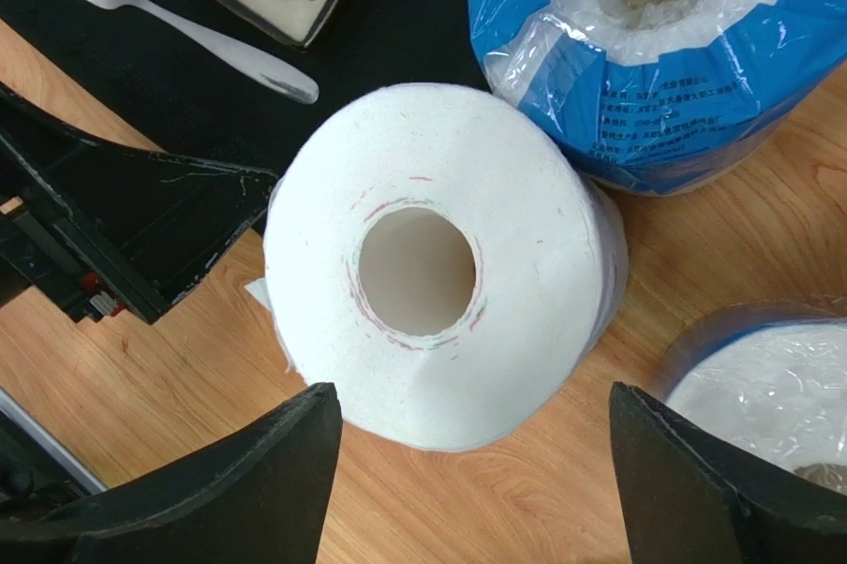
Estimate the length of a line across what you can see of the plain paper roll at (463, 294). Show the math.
Actual size: about 10.8 cm
Opposite edges: (307, 142), (558, 388)
Apparent size = sqrt((558 - 307)^2 + (388 - 142)^2) = 351 px
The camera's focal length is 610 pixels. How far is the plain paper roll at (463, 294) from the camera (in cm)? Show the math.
Distance = focal length * actual size / apparent size = 610 * 10.8 / 351 = 18.8 cm
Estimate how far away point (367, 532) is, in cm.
33.0
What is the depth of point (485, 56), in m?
0.17
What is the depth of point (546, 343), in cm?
17.1
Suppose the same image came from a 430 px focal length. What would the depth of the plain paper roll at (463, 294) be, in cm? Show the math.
Distance = focal length * actual size / apparent size = 430 * 10.8 / 351 = 13.2 cm
